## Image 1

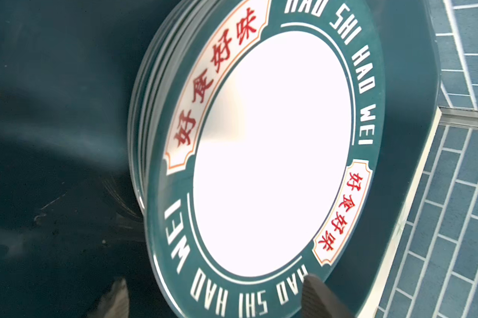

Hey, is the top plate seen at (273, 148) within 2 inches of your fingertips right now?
no
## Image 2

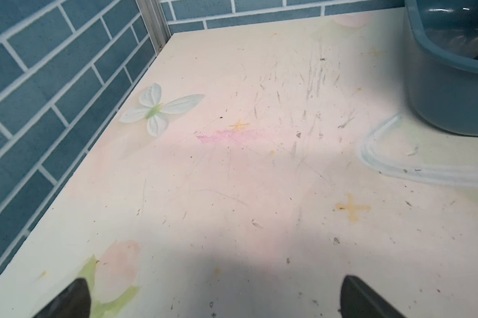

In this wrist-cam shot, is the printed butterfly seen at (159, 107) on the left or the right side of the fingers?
left
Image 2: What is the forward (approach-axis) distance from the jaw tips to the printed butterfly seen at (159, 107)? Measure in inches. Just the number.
11
